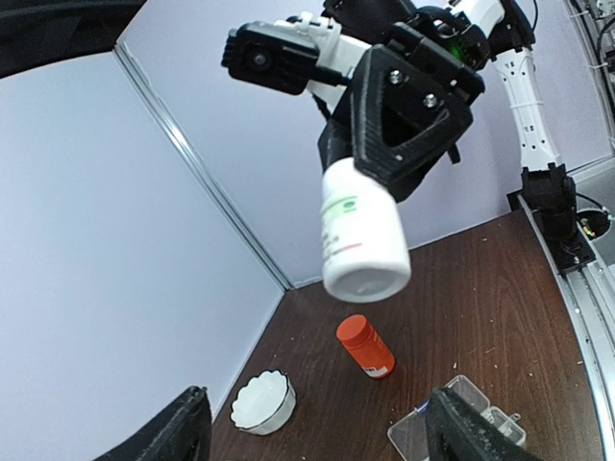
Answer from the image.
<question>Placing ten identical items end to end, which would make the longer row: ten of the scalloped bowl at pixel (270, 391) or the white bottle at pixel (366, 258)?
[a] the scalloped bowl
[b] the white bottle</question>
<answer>a</answer>
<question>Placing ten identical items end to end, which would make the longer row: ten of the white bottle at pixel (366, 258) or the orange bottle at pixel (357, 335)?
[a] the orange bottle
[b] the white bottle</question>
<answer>a</answer>
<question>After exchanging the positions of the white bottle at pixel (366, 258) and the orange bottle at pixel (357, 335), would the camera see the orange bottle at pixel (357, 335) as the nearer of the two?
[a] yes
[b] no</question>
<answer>a</answer>
